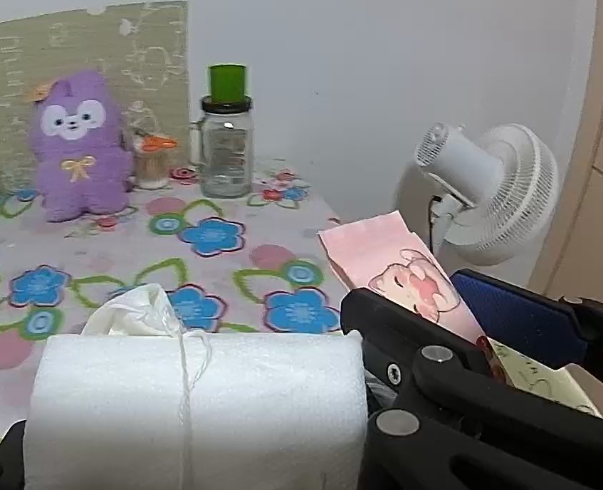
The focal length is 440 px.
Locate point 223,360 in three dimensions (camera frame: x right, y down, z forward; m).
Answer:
(-0.016, 0.025, 0.091)

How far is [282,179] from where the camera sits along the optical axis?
2.297 ft

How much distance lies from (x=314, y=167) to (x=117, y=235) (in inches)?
16.65

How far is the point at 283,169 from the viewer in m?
0.731

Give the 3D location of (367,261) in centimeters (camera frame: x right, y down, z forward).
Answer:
(2.2, 0.5, 14.1)

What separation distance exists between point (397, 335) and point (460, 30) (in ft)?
2.891

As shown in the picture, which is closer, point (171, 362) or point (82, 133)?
point (171, 362)

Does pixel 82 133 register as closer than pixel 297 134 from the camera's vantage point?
Yes

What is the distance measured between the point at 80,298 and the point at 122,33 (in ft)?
1.365

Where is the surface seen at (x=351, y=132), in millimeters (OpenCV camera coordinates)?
(100, -212, 819)

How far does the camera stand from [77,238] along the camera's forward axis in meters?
0.506

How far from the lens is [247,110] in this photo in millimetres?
573

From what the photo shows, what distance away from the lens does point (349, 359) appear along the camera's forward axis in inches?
3.92

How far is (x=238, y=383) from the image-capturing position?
88mm

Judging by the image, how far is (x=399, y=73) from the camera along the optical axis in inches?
31.10

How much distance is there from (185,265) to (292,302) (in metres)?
0.131

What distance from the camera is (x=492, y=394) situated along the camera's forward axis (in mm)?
71

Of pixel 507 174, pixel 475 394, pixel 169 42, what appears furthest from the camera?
pixel 507 174

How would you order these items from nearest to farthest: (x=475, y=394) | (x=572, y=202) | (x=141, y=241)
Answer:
(x=475, y=394) → (x=141, y=241) → (x=572, y=202)

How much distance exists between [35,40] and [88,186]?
256 millimetres

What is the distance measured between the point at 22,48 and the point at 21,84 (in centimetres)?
5.8

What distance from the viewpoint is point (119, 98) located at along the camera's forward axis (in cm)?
62.0

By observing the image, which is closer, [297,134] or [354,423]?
[354,423]
